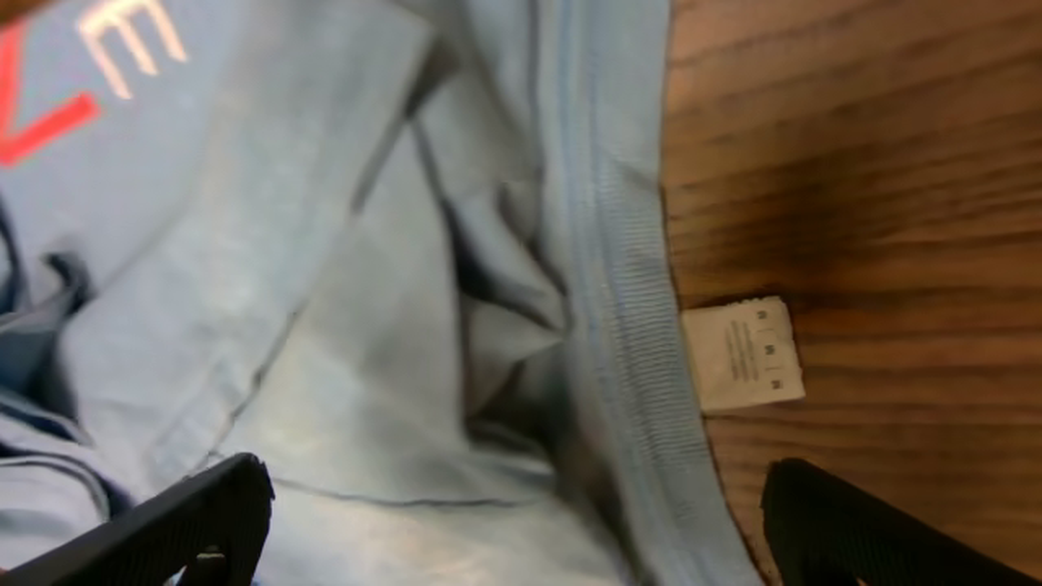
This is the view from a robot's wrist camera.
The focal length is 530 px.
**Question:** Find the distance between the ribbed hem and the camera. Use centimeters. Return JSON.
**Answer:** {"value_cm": 13.4}

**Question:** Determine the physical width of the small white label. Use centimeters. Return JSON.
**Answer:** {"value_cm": 2.4}

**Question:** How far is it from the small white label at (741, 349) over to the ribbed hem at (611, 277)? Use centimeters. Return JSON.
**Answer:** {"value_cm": 3.6}

